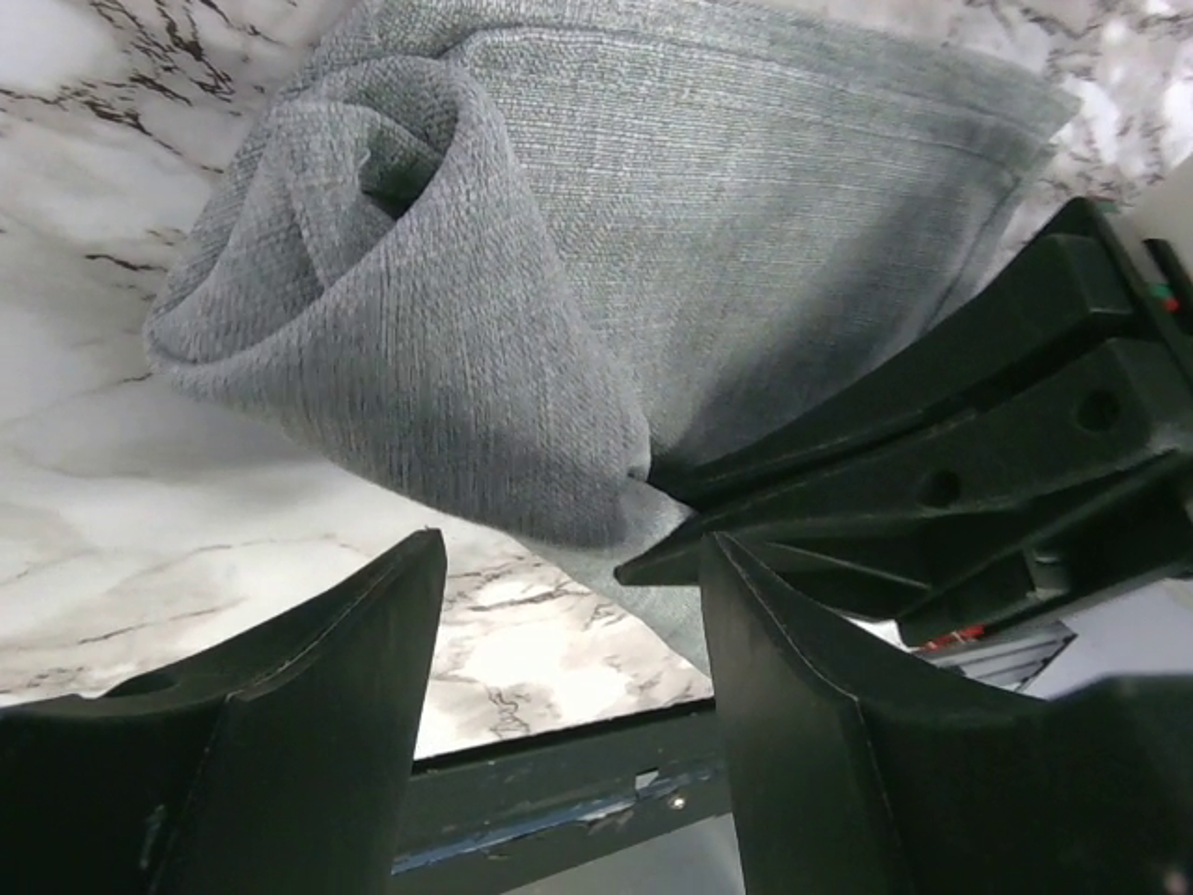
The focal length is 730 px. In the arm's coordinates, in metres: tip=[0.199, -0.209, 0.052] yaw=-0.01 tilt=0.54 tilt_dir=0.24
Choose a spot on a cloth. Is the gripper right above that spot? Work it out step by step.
Cloth: pixel (532, 250)
Going straight down, the gripper lands at: (554, 526)
Error right in the picture ≈ 0.004 m
Error up in the picture ≈ 0.057 m
Picture right, in the arm's axes = (cos(yaw), sin(yaw)) = (cos(-0.01), sin(-0.01)) = (1.000, -0.010)
Picture up, in the arm's axes = (-sin(yaw), cos(yaw)) = (0.010, 1.000)
Move = error right × picture right + error up × picture up = 0.004 × (1.000, -0.010) + 0.057 × (0.010, 1.000) = (0.005, 0.057) m
Goal = tip + move = (0.199, -0.209) + (0.005, 0.057) = (0.204, -0.152) m
Length of the move = √(0.005² + 0.057²) = 0.057 m
Lined up (within 0.02 m)? 0.057 ≥ 0.02, so no
